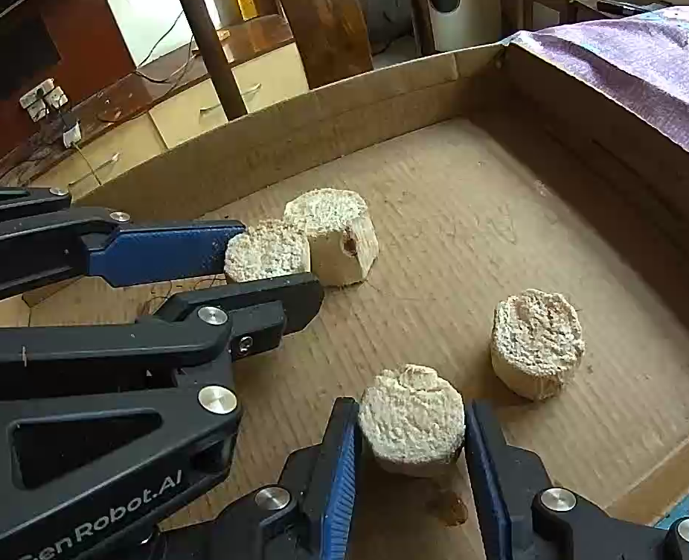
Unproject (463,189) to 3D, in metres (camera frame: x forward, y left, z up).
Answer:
(0.195, -0.052, 0.040)

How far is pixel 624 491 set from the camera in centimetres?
10.6

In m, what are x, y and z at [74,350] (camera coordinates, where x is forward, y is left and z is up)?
(0.072, 0.049, -0.012)

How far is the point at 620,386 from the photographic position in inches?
4.96

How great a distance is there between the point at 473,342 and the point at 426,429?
0.175 ft

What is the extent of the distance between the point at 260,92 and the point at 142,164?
1.500 meters

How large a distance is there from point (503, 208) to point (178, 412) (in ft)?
0.511

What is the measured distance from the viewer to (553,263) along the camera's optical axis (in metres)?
0.160

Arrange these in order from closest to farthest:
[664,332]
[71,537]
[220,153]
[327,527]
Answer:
[71,537], [327,527], [664,332], [220,153]

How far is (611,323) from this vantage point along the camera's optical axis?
0.460 ft

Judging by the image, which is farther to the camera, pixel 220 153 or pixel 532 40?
pixel 532 40

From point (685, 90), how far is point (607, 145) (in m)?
0.126

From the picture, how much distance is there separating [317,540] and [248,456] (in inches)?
2.89

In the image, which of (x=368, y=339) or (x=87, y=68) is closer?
(x=368, y=339)

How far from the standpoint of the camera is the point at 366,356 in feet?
0.497

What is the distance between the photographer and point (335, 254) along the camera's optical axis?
0.525 ft

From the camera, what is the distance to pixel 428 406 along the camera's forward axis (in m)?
0.105

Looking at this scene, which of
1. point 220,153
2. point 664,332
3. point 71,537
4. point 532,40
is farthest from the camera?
point 532,40

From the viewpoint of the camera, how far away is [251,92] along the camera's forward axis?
5.015ft

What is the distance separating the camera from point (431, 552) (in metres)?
0.110

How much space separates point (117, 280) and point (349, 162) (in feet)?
0.439

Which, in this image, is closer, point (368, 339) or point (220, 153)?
point (368, 339)

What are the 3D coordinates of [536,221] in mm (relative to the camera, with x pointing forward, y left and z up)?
(175, -78, 25)
